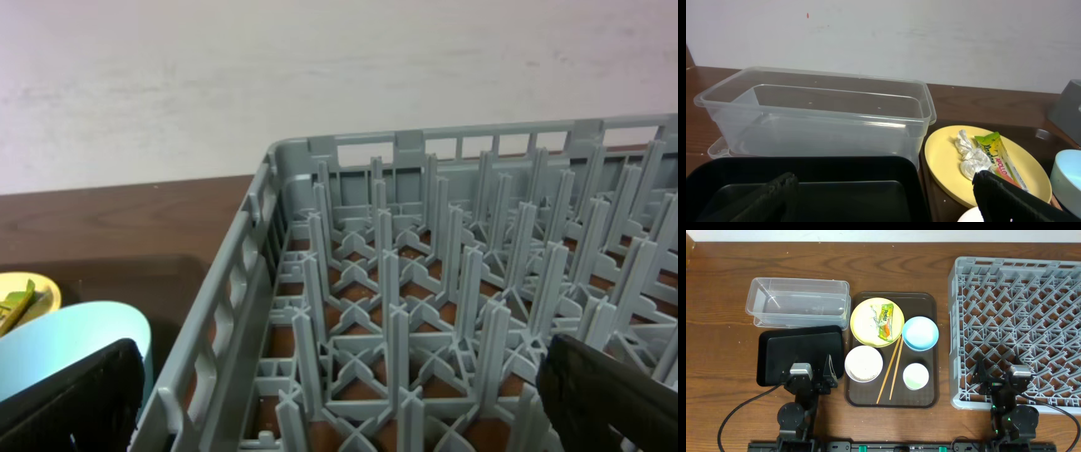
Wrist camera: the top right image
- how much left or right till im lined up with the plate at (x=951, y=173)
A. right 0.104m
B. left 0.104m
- A
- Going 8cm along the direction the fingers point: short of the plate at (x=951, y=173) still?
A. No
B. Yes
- B
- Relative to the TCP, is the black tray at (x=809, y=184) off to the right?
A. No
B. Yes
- A
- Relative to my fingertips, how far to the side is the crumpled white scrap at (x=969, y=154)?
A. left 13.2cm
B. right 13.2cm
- B
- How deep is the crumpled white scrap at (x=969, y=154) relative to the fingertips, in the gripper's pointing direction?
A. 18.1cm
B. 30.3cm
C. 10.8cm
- A
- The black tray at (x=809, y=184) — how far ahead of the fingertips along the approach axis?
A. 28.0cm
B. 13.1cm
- B
